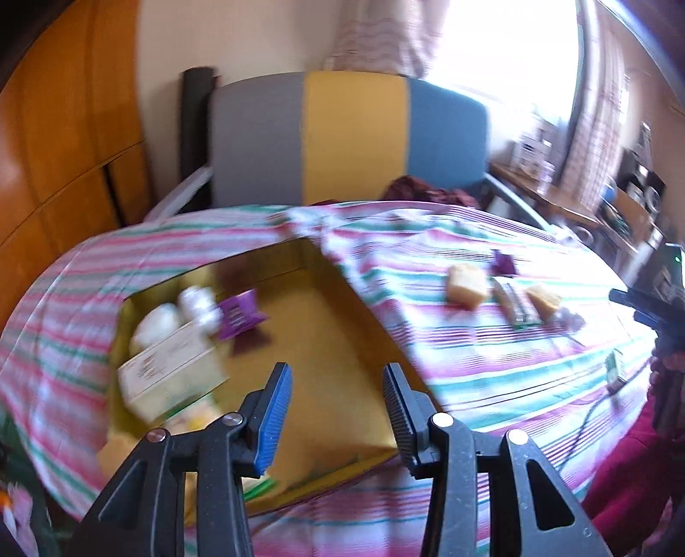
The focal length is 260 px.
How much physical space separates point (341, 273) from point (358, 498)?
0.22 metres

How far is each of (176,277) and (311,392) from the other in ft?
0.70

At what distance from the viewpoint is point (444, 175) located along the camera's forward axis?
0.89m

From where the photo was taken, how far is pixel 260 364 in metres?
0.26

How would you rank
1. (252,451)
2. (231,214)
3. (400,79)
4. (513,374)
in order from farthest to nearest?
(400,79) → (231,214) → (513,374) → (252,451)

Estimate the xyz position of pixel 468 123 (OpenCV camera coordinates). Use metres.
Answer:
(0.525, -0.698, 0.781)

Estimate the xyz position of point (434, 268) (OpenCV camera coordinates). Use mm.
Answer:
(153, -48, 391)

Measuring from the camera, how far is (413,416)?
0.254 feet

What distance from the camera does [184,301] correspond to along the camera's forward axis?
10.68 inches

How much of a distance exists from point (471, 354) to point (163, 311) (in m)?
0.36

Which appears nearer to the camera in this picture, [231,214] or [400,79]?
[231,214]

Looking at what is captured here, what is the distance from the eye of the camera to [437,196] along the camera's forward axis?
0.66 metres

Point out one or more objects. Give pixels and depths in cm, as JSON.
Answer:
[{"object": "white box", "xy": [171, 372], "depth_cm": 19.0}, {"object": "purple packet", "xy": [240, 317], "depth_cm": 27.5}, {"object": "gold tray", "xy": [326, 300], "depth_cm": 32.9}]

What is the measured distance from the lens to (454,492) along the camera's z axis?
0.148ft

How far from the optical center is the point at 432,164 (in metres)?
0.87

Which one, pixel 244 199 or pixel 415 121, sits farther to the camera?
pixel 244 199

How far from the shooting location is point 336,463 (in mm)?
193

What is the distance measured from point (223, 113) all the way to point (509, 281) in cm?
105.1
